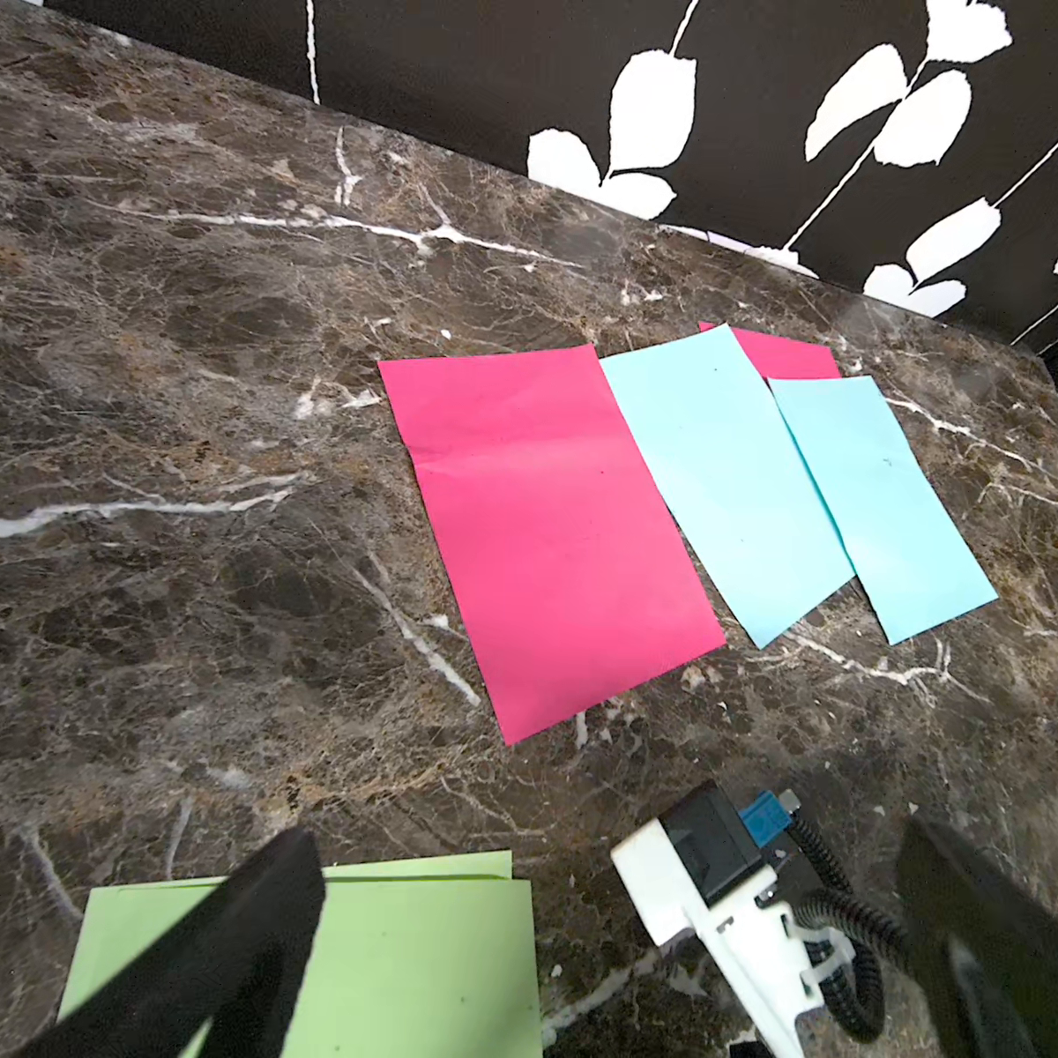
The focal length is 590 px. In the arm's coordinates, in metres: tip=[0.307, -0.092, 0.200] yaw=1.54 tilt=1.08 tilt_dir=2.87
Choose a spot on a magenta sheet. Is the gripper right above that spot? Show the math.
Magenta sheet: pixel (585, 611)
Going straight down, the gripper lands at: (412, 887)
Offset right in the image ≈ 0.072 m
Offset up in the image ≈ 0.122 m
Image right, in the arm's axes = (cos(yaw), sin(yaw)) = (cos(1.54), sin(1.54)) = (0.031, 1.000)
Image up, in the arm's axes = (-sin(yaw), cos(yaw)) = (-1.000, 0.031)
Move = offset right × image right + offset up × image up = 0.072 × (0.031, 1.000) + 0.122 × (-1.000, 0.031) = (-0.120, 0.076) m
Goal = tip + move = (0.307, -0.092) + (-0.120, 0.076) = (0.187, -0.016) m
Distance to move = √((-0.120)² + 0.076²) = 0.142 m
Lined up (within 0.02 m)? 0.142 ≥ 0.02, so no
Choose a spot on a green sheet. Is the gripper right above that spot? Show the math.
Green sheet: pixel (420, 967)
Going straight down, the gripper lands at: (412, 887)
Offset right in the image ≈ 0.008 m
Offset up in the image ≈ -0.025 m
Image right, in the arm's axes = (cos(yaw), sin(yaw)) = (cos(1.54), sin(1.54)) = (0.031, 1.000)
Image up, in the arm's axes = (-sin(yaw), cos(yaw)) = (-1.000, 0.031)
Move = offset right × image right + offset up × image up = 0.008 × (0.031, 1.000) + (-0.025) × (-1.000, 0.031) = (0.025, 0.007) m
Goal = tip + move = (0.307, -0.092) + (0.025, 0.007) = (0.332, -0.085) m
Distance to move = √(0.025² + 0.007²) = 0.026 m
Lined up (within 0.02 m)? 0.026 ≥ 0.02, so no
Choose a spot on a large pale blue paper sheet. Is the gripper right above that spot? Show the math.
Large pale blue paper sheet: pixel (697, 406)
Going straight down, the gripper lands at: (412, 887)
Offset right in the image ≈ 0.157 m
Offset up in the image ≈ 0.288 m
Image right, in the arm's axes = (cos(yaw), sin(yaw)) = (cos(1.54), sin(1.54)) = (0.031, 1.000)
Image up, in the arm's axes = (-sin(yaw), cos(yaw)) = (-1.000, 0.031)
Move = offset right × image right + offset up × image up = 0.157 × (0.031, 1.000) + 0.288 × (-1.000, 0.031) = (-0.283, 0.166) m
Goal = tip + move = (0.307, -0.092) + (-0.283, 0.166) = (0.024, 0.074) m
Distance to move = √((-0.283)² + 0.166²) = 0.328 m
Lined up (within 0.02 m)? 0.328 ≥ 0.02, so no
